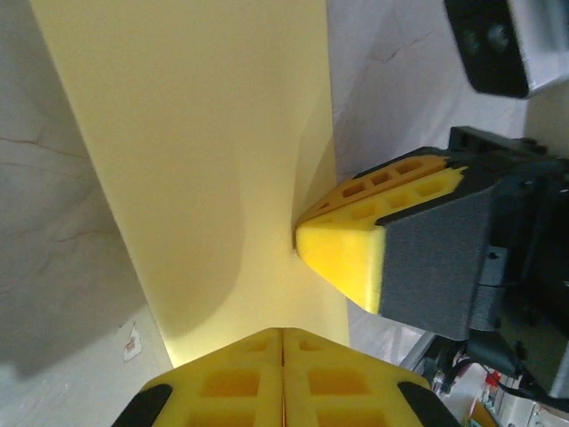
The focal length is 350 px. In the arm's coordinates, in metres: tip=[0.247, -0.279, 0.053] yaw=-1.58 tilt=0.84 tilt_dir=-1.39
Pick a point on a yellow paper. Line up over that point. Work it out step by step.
Yellow paper: at (200, 98)
Going straight down, the gripper lands at: (201, 298)
Gap right in the image ≈ 0.003 m
Gap up in the image ≈ 0.063 m
Image right, in the arm's axes = (cos(yaw), sin(yaw)) = (cos(-1.58), sin(-1.58)) = (-0.009, -1.000)
Image up, in the arm's axes = (-sin(yaw), cos(yaw)) = (1.000, -0.009)
Move = gap right × image right + gap up × image up = 0.003 × (-0.009, -1.000) + 0.063 × (1.000, -0.009) = (0.063, -0.004) m
Goal = tip + move = (0.247, -0.279) + (0.063, -0.004) = (0.310, -0.283) m
Distance to move = √(0.063² + (-0.004)²) = 0.063 m
Lined up to begin with (within 0.02 m)? 0.063 ≥ 0.02, so no
